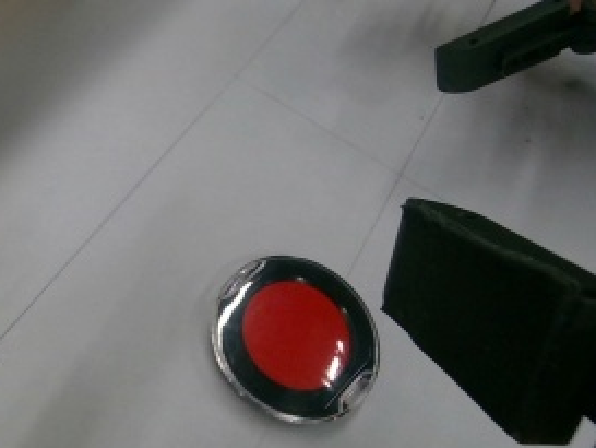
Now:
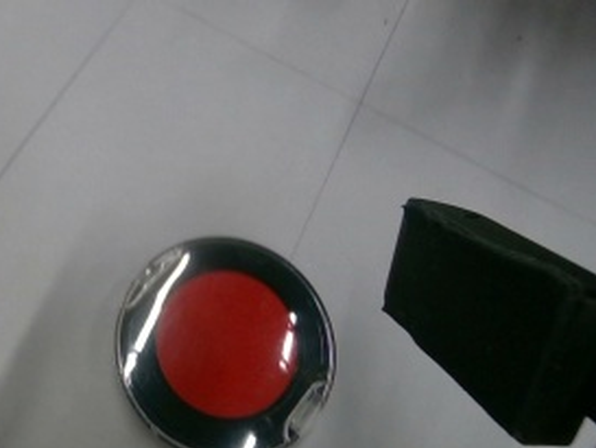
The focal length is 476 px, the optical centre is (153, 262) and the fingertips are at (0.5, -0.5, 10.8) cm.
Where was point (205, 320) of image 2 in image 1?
[279, 314]
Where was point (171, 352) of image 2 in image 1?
[253, 335]
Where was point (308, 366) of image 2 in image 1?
[359, 357]
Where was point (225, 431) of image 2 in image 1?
[294, 398]
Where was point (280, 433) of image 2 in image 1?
[336, 405]
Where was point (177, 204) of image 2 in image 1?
[258, 231]
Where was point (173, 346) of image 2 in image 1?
[255, 330]
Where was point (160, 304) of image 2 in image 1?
[246, 299]
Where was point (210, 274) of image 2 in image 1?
[284, 282]
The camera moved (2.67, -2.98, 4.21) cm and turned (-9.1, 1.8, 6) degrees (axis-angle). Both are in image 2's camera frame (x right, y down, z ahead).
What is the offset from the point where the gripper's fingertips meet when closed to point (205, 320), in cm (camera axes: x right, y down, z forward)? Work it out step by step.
Same point in image 1: (279, 314)
Lens distortion: small
Without the rotation = (279, 314) rotated by (9.1, -1.8, -6) degrees = (264, 226)
Shift in y = 226 - 320 = -94 px
Pixels from centre = 226 - 262 = -36 px
Depth = (focal length * move down - pixels from centre * move ahead) / shift = (476 * (-2.98) - (-36) * 4.21) / (-94) = (-1418.48 - (-151.56)) / (-94) = -1266.92 / (-94) = 13.5 cm
Right of the camera = (x - centre x) * depth / focal length = (205 - 153) * 13.5 / 476 = 1.5 cm
Down from the camera = (y - centre y) * depth / focal length = (320 - 262) * 13.5 / 476 = 1.6 cm
Offset = (right, down, depth) - fingertips = (1.5, 1.6, 13.5) - (0.5, -0.5, 10.8) = (1.0, 2.1, 2.7) cm
Between the fingers? no
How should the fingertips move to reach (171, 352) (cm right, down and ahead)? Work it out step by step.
Same point in image 1: (253, 335)
Lens distortion: small
Without the rotation = (253, 335) rotated by (9.1, -1.8, -6) degrees = (240, 249)
Shift in y = 249 - 352 = -103 px
Pixels from centre = 249 - 262 = -13 px
Depth = (focal length * move down - pixels from centre * move ahead) / shift = (476 * (-2.98) - (-13) * 4.21) / (-103) = (-1418.48 - (-54.73)) / (-103) = -1363.75 / (-103) = 13.2 cm
Right of the camera = (x - centre x) * depth / focal length = (171 - 153) * 13.2 / 476 = 0.5 cm
Down from the camera = (y - centre y) * depth / focal length = (352 - 262) * 13.2 / 476 = 2.5 cm
Offset = (right, down, depth) - fingertips = (0.5, 2.5, 13.2) - (0.5, -0.5, 10.8) = (0.0, 3.0, 2.4) cm
Between the fingers? no
